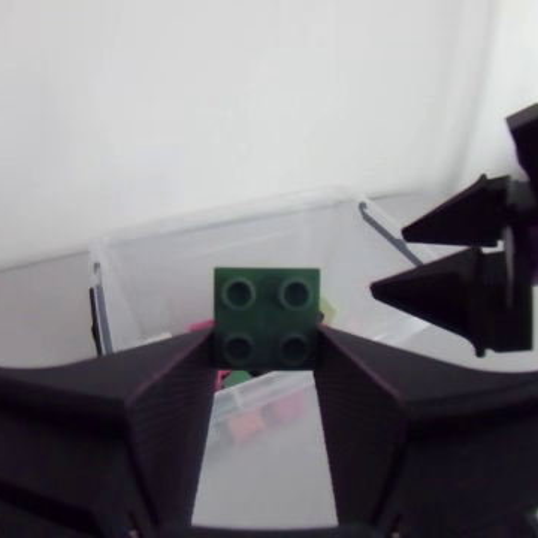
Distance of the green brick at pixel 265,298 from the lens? 0.10 m
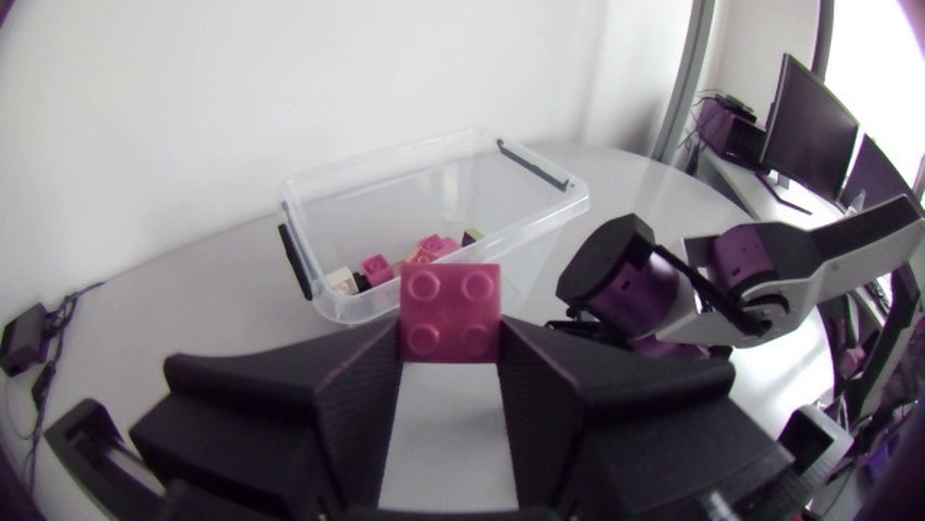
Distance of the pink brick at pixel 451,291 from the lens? 0.10 m
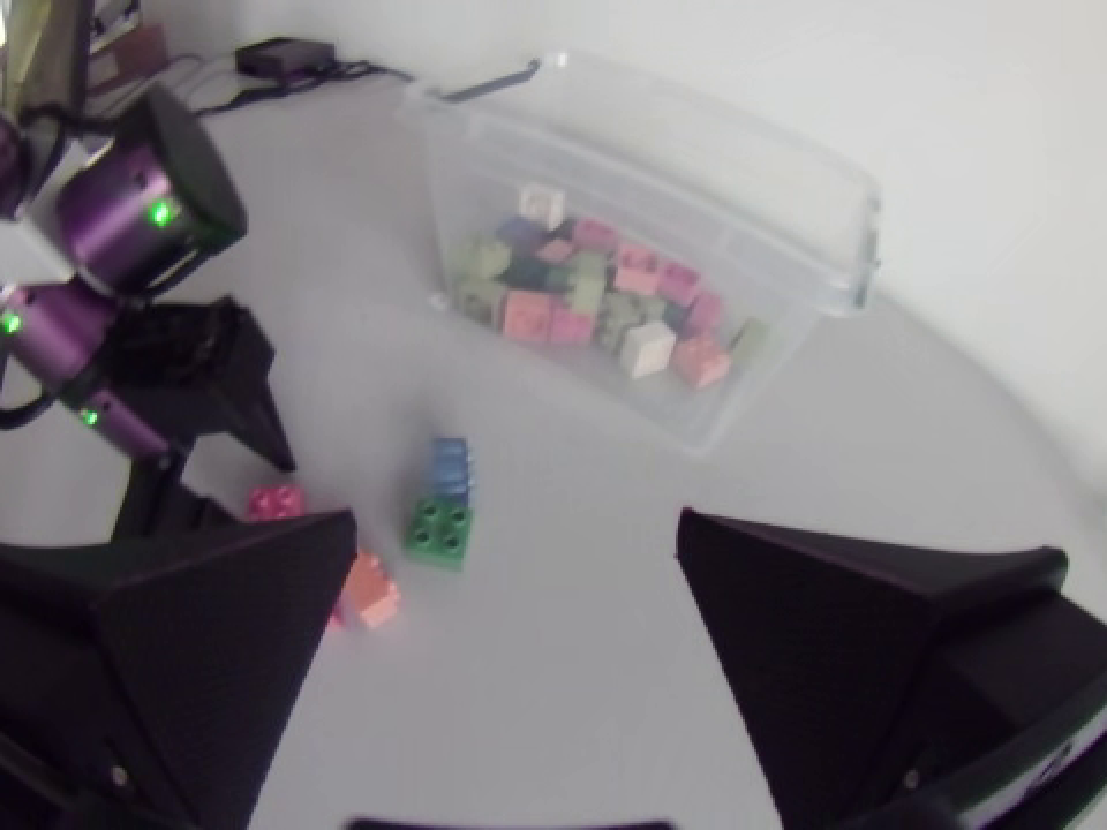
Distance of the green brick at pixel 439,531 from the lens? 0.27 m
